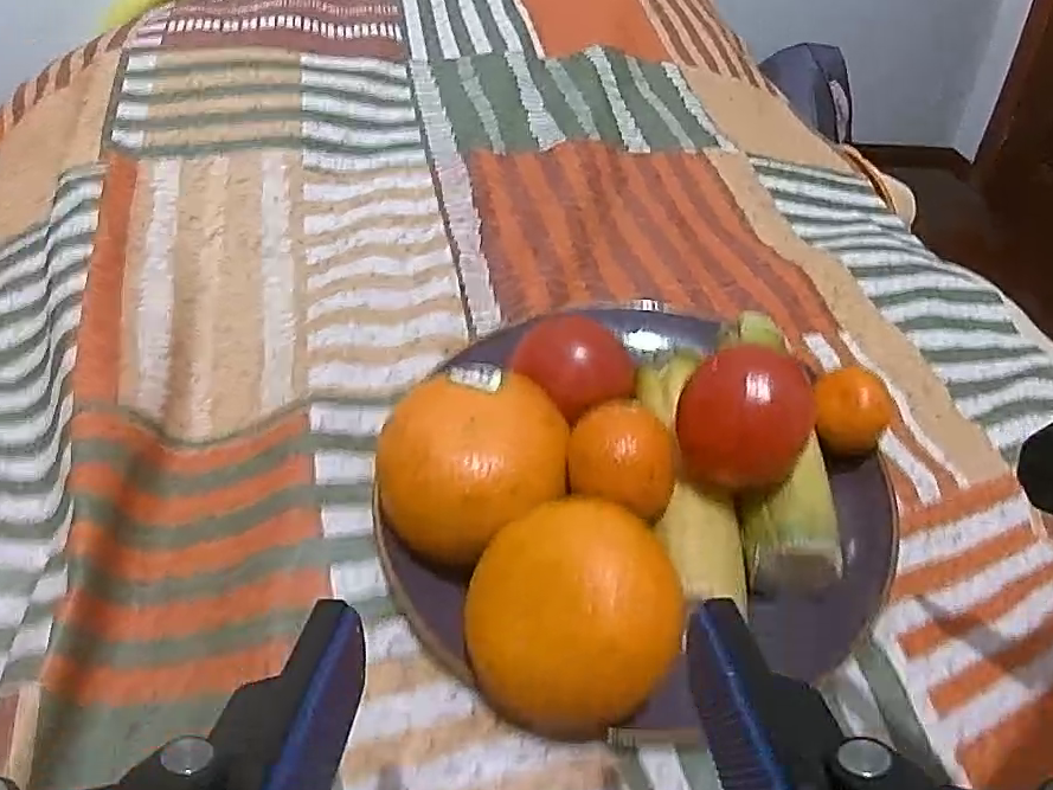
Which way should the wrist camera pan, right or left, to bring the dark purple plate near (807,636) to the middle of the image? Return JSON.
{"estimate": "right"}

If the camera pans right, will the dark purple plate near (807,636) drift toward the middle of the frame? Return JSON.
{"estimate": "yes"}

